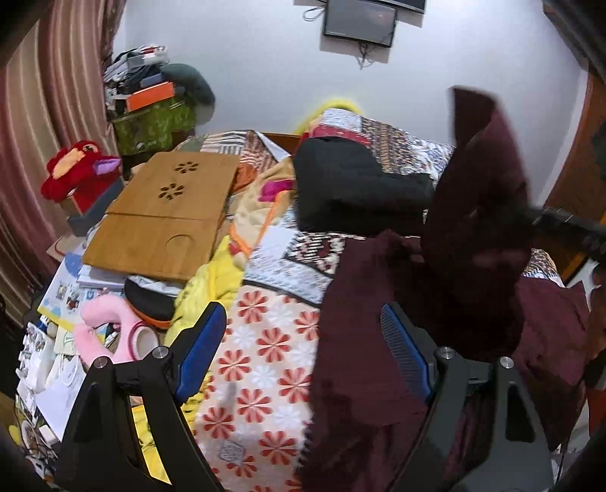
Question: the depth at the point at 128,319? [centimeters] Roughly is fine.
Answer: about 33 cm

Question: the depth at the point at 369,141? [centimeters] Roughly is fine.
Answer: about 61 cm

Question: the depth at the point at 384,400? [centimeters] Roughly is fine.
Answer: about 17 cm

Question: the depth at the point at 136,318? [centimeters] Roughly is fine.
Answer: about 34 cm

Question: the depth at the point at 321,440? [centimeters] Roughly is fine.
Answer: about 15 cm

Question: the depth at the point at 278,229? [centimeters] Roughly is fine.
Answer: about 34 cm

